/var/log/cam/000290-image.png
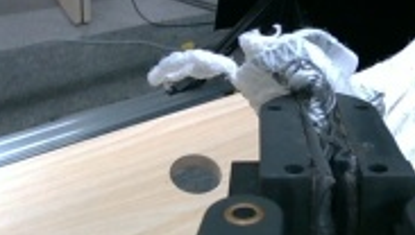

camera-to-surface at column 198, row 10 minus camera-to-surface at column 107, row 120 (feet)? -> 1.6 feet
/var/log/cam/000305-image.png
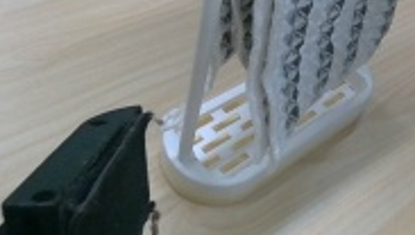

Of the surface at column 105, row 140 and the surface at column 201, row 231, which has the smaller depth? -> the surface at column 105, row 140
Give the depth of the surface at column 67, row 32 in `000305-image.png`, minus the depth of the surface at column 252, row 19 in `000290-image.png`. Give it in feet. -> -3.5 feet
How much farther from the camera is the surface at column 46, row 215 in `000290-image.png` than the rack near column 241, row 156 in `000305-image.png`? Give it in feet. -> 0.4 feet
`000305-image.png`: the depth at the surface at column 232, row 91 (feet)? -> 1.1 feet
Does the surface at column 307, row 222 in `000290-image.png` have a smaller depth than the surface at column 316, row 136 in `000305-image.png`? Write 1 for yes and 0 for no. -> 1
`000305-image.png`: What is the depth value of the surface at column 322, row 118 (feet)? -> 1.1 feet
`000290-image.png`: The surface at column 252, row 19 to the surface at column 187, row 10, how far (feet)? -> 1.5 feet
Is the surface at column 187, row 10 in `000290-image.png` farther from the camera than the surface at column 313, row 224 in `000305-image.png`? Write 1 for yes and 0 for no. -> 1
